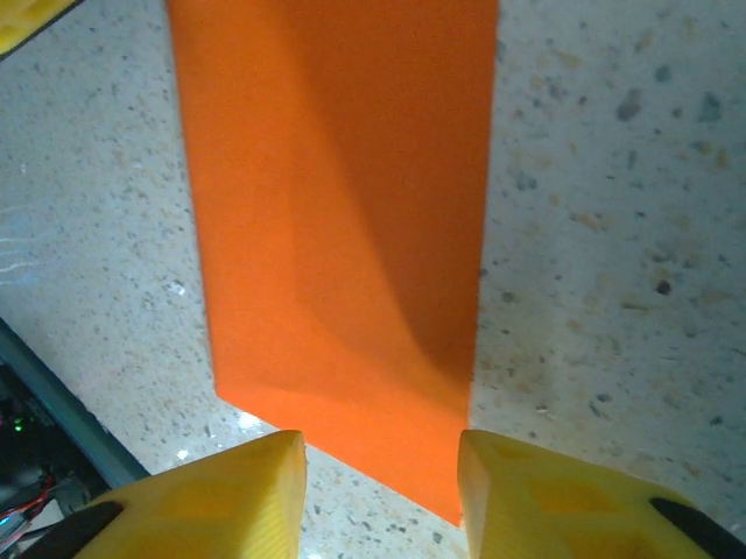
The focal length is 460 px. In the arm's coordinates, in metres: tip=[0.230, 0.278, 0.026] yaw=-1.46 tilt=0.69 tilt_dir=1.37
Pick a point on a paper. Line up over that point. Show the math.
Paper: pixel (339, 210)
Spot straight below the gripper: (428, 416)
Offset right in the image ≈ -0.025 m
Offset up in the image ≈ 0.047 m
Image right, in the arm's axes = (cos(yaw), sin(yaw)) = (cos(-1.46), sin(-1.46)) = (0.111, -0.994)
Image up, in the arm's axes = (-sin(yaw), cos(yaw)) = (0.994, 0.111)
Move = offset right × image right + offset up × image up = -0.025 × (0.111, -0.994) + 0.047 × (0.994, 0.111) = (0.044, 0.030) m
Target = tip + move = (0.230, 0.278) + (0.044, 0.030) = (0.274, 0.308) m
Length of the move = √(0.044² + 0.030²) = 0.053 m
Already lined up (within 0.02 m)? 0.053 ≥ 0.02, so no
